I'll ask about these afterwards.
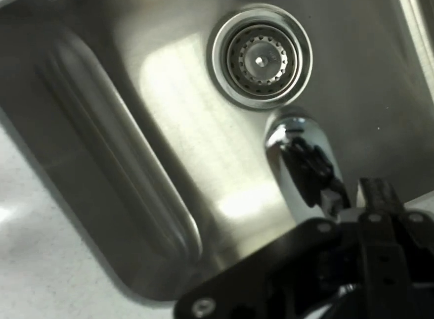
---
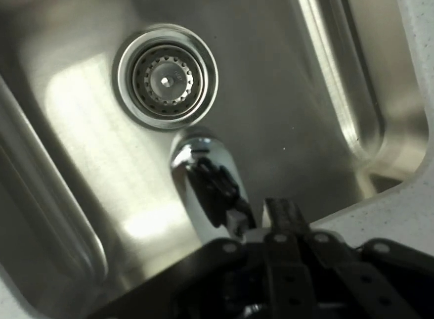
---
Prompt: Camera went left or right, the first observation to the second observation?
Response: right

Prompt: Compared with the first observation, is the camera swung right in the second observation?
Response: yes

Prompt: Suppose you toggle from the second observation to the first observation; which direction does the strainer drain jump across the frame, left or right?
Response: right

